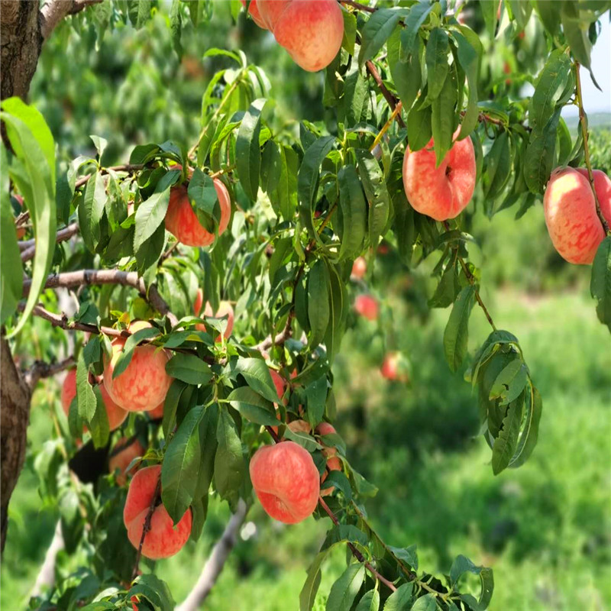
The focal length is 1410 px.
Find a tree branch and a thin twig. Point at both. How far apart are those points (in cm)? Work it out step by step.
Tree branch: at (107, 279), depth: about 136.1 cm
Thin twig: at (147, 525), depth: about 124.0 cm
Difference in the image plane: about 22.5 cm
Depth difference = 136.1 - 124.0 = 12.1 cm
Total distance = sqrt(difference in the image plane^2 + depth difference^2) = sqrt(22.5^2 + 12.1^2) = 25.5 cm
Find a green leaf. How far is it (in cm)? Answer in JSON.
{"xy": [181, 465], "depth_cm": 111.8}
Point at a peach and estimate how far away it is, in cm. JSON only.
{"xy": [159, 519], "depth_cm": 123.9}
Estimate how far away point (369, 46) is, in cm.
103.7
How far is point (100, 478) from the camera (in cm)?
163.1
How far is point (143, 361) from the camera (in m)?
1.172
